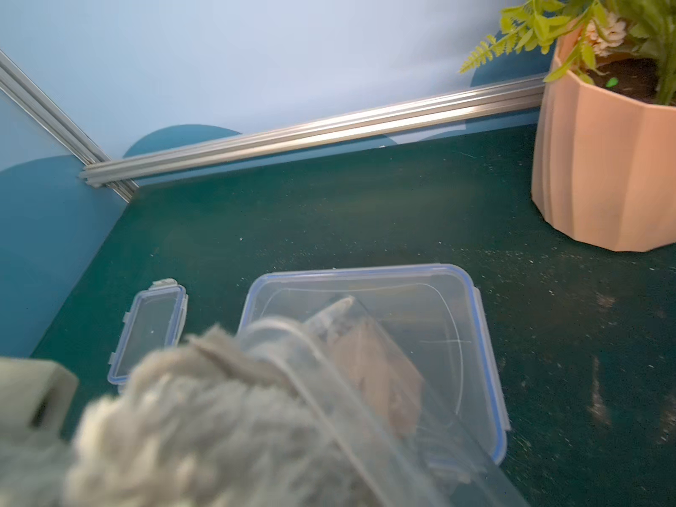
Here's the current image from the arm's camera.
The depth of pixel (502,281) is 35.9 centimetres.
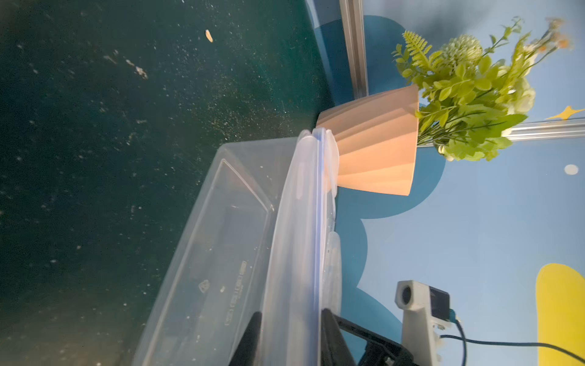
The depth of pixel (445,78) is 31.8 centimetres.
